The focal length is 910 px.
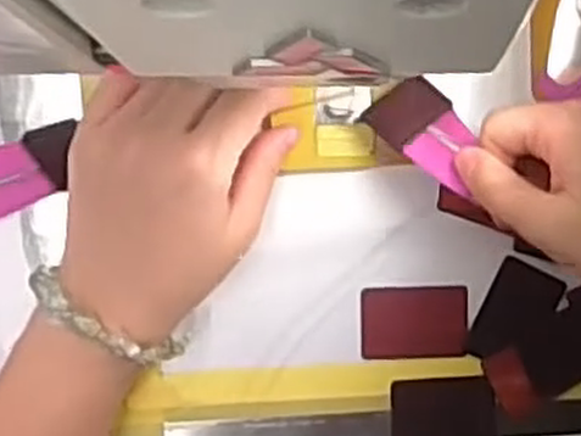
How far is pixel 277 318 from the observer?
433 millimetres

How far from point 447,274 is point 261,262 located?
88 millimetres

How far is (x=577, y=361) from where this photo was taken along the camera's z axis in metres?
0.43

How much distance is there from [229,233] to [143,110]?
5.9cm

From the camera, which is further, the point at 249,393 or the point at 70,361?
the point at 249,393

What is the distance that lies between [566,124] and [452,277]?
10.8 centimetres

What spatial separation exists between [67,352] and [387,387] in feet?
0.49

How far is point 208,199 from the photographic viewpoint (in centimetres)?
36.3

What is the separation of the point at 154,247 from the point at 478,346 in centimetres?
16.5

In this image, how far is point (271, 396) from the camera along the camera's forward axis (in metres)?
0.43

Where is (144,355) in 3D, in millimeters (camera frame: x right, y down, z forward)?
(-59, 56, 377)

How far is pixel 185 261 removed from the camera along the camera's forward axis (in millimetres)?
372

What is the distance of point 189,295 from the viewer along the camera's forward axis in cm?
38.3

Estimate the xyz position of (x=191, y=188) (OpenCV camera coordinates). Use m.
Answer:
(-0.037, -0.011, 0.357)

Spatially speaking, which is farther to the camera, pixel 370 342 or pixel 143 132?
pixel 370 342

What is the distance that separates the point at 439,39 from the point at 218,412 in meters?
0.25

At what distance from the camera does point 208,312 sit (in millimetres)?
433

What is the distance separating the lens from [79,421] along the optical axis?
378 millimetres

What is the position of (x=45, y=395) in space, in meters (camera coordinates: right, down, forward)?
(-0.096, 0.071, 0.370)

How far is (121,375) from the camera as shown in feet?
1.25
